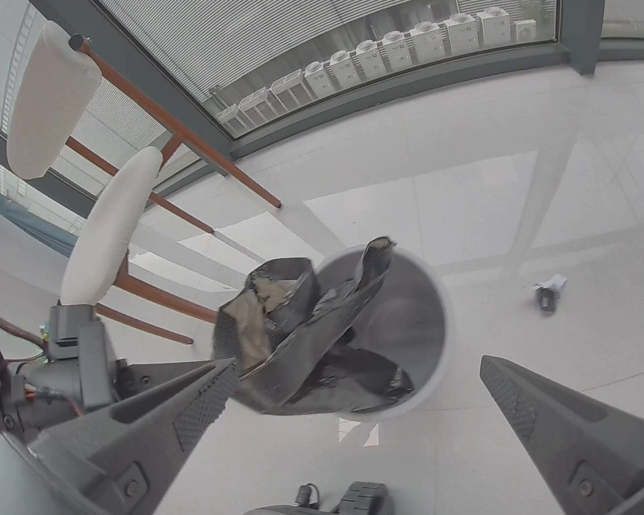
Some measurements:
what is the distance from camera to the point at (326,184) minus the distance to the point at (495,134)
Tell me briefly.
About 223 millimeters.

what is the distance from camera to the point at (276,173) minus the distance to the point at (274,461)
Tell me briefly.
About 410 millimeters.

what is the distance from camera to the point at (194,65) minus the distance to the point at (151,167)
Tell me briefly.
About 346 millimeters.

How far is it from the point at (151,167) over to the point at (276,173)? Tell me briefly.
Looks like 532 millimeters.

